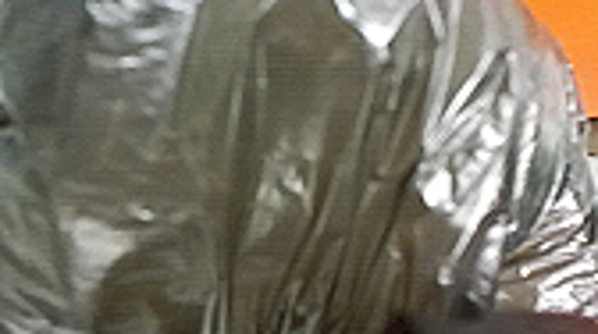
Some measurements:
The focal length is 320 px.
**The surface at column 574, row 200 to the surface at column 560, row 289, how far?**
About 4.0 centimetres.

**Give the depth of the surface at column 574, row 229 relative to the camera.**
Looks like 14.5 centimetres.

**Estimate the camera's range to the surface at column 525, row 232.**
It's about 13.6 centimetres away.

**Give me the range from the camera to the surface at column 581, row 278.**
It's about 14.2 centimetres away.

